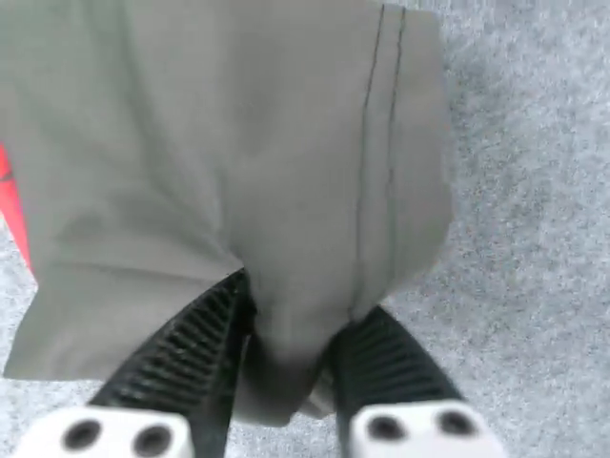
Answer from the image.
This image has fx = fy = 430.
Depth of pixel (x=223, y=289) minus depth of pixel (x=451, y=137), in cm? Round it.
About -8 centimeters.
